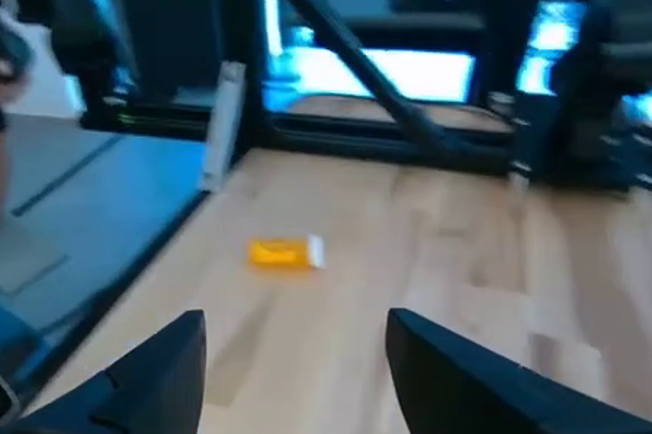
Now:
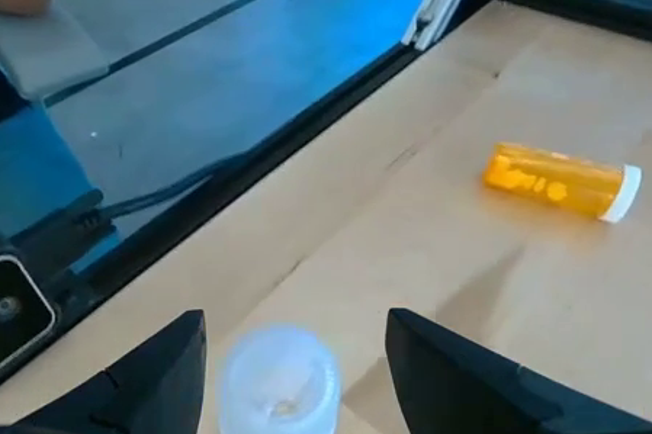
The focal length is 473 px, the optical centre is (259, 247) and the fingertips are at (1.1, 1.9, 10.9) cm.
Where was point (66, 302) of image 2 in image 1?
[19, 394]
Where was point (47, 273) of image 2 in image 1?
[9, 377]
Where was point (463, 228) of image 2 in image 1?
[243, 290]
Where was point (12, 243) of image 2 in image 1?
out of view
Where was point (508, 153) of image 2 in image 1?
[258, 242]
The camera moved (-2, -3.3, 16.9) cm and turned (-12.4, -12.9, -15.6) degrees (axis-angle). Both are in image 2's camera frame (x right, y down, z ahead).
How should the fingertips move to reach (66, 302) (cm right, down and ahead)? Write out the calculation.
Match in image 1: (19, 394)
Lens distortion: small
Without the rotation = (19, 394) rotated by (12.4, 12.9, 15.6) degrees = (131, 233)
Parallax in y = 233 - 302 = -69 px
Pixels from centre = 233 - 247 = -14 px
Depth = (focal length * move down - pixels from centre * move ahead) / parallax = (473 * (-3.3) - (-14) * 16.9) / (-69) = (-1560.9 - (-236.6)) / (-69) = -1324.3 / (-69) = 19.2 cm
Right of the camera = (x - centre x) * depth / focal length = (66 - 259) * 19.2 / 473 = -7.8 cm
Down from the camera = (y - centre y) * depth / focal length = (302 - 247) * 19.2 / 473 = 2.2 cm
From the fingertips = (right, down, depth) - fingertips = (-7.8, 2.2, 19.2) - (1.1, 1.9, 10.9) = (-8.9, 0.3, 8.3) cm
Between the fingers? no
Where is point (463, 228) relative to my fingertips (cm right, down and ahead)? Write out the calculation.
Match in image 1: (243, 290)
Lens distortion: small
Without the rotation = (243, 290) rotated by (12.4, 12.9, 15.6) degrees = (353, 197)
Parallax in x = 353 - 463 = -110 px
Pixels from centre = 353 - 259 = 94 px
Depth = (focal length * move right - pixels from centre * move ahead) / parallax = (473 * (-2) - 94 * 16.9) / (-110) = (-946 - 1588.6) / (-110) = -2534.6 / (-110) = 23.0 cm
Right of the camera = (x - centre x) * depth / focal length = (463 - 259) * 23.0 / 473 = 9.9 cm
Down from the camera = (y - centre y) * depth / focal length = (228 - 247) * 23.0 / 473 = -0.9 cm
From the fingertips = (right, down, depth) - fingertips = (9.9, -0.9, 23.0) - (1.1, 1.9, 10.9) = (8.8, -2.8, 12.1) cm
Between the fingers? no
